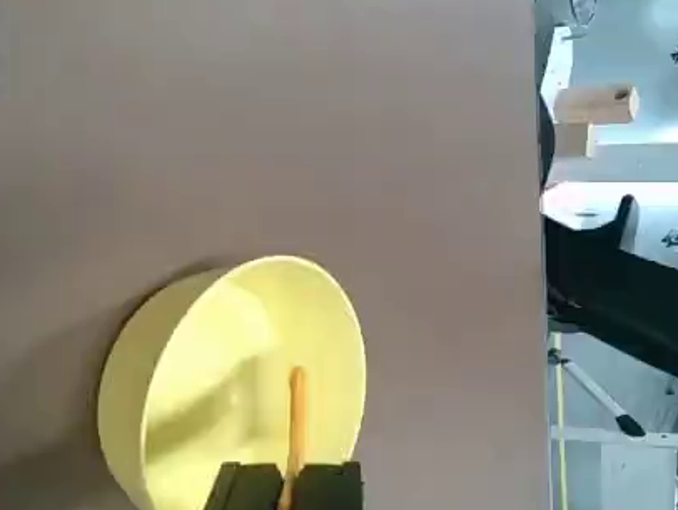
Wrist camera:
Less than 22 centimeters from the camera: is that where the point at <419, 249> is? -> No
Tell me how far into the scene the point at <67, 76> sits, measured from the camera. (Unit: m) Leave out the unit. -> 0.217
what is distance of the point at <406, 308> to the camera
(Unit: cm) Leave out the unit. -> 39.6
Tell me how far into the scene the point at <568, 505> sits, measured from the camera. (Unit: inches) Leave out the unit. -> 107.3
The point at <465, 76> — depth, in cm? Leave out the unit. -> 43.4
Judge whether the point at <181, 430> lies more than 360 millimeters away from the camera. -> No
